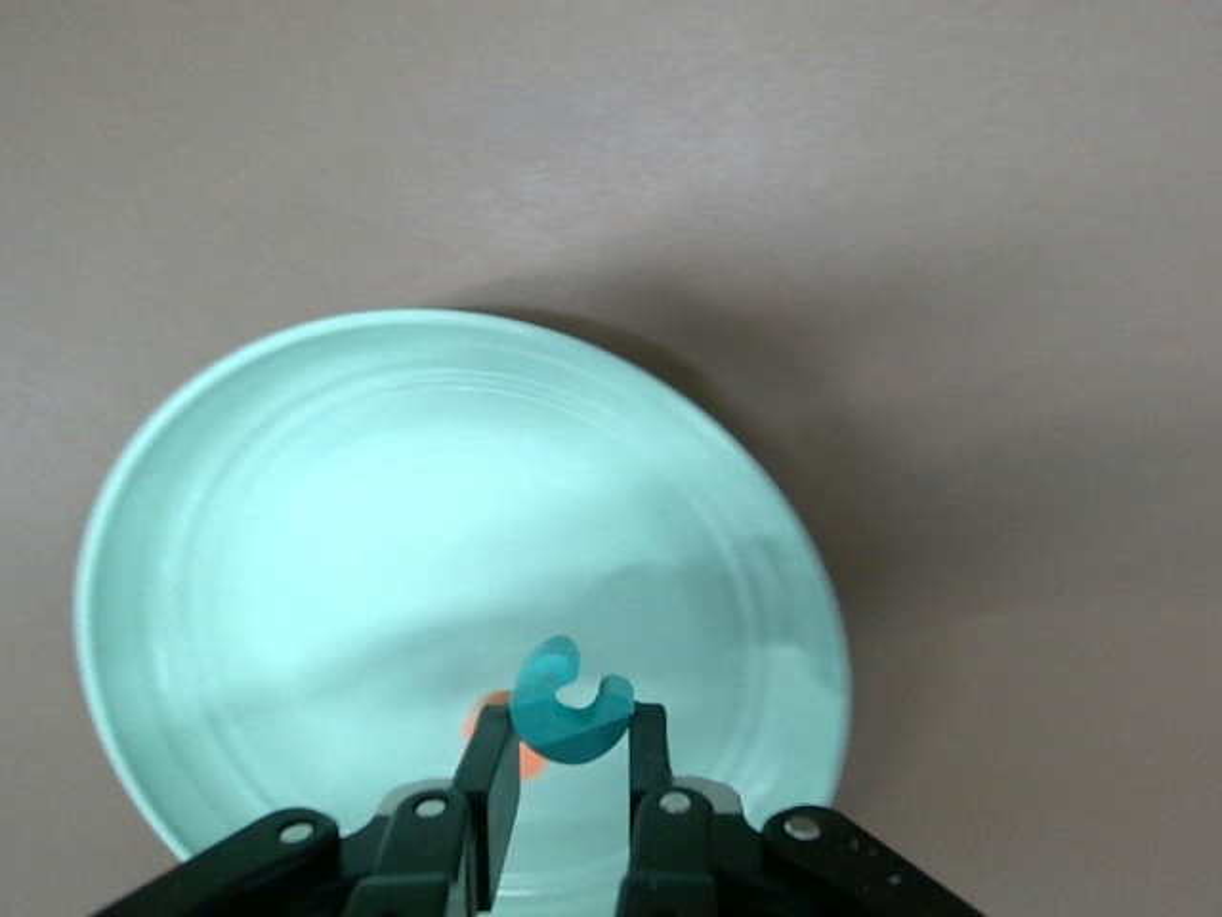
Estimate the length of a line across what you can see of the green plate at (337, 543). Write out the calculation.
True size ~ 18.5 cm
Edges: (76, 595), (814, 553)
Size in pixels = sqrt((814 - 76)**2 + (595 - 553)**2) = 739 px
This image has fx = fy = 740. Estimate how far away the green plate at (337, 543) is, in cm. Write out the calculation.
Distance = focal length * true size / size in pixels = 740 * 18.5 / 739 = 18.5 cm
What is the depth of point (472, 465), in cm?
19.0
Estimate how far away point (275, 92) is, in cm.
17.4
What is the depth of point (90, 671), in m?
0.193
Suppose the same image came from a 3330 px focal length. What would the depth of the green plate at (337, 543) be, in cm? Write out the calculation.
Distance = focal length * true size / size in pixels = 3330 * 18.5 / 739 = 83.4 cm
